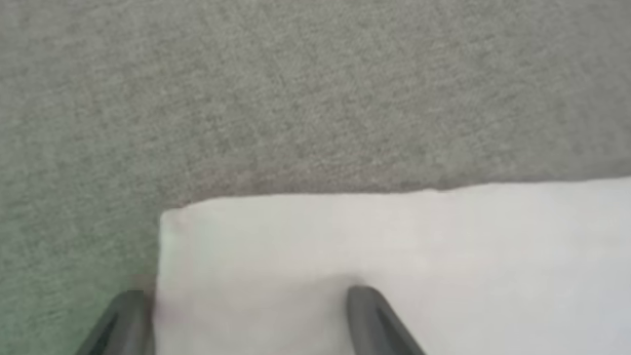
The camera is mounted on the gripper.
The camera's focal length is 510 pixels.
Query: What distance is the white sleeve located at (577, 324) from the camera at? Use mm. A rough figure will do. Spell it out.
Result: One hundred fifteen millimetres
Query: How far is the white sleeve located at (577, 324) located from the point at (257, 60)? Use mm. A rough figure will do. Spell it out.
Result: Ninety-four millimetres
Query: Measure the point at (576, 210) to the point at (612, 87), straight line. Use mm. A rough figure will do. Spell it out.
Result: Forty millimetres
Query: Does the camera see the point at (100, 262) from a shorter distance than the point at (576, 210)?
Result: Yes
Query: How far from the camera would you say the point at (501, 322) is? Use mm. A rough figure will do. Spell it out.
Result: One hundred eleven millimetres
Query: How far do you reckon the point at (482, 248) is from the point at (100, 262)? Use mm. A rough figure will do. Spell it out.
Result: Eighty-one millimetres
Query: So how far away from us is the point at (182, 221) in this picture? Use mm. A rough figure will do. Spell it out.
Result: One hundred three millimetres
